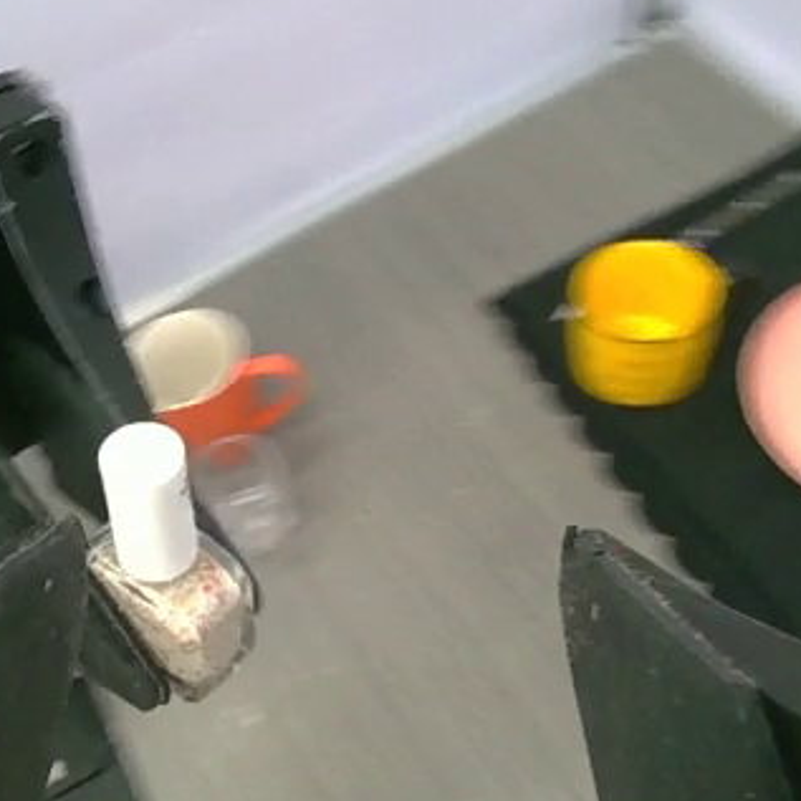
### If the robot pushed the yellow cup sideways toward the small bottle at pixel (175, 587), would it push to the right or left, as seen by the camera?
left

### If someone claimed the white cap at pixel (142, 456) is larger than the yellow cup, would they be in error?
yes

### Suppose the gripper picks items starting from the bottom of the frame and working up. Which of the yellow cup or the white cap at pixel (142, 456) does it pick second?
the yellow cup

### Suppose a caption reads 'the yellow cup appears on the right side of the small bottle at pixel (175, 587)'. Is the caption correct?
yes

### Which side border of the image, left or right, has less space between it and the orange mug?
left

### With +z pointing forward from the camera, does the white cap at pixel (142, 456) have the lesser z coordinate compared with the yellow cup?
yes

